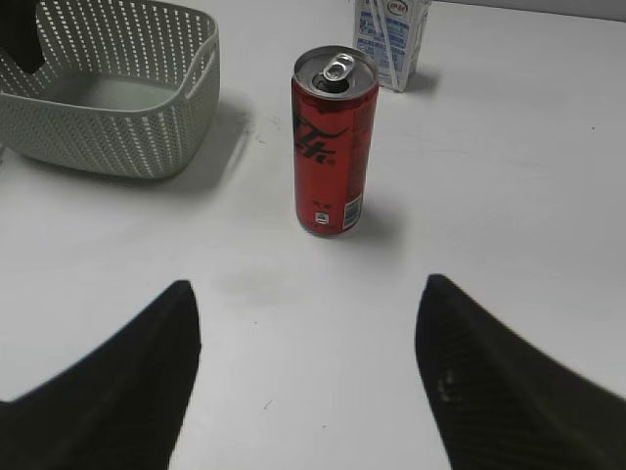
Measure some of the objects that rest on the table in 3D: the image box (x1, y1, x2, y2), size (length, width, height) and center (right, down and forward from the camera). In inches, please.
- red soda can: [291, 46, 379, 235], [2.0, 1.8, 5.7], [0.5, -2.2, 13.6] in

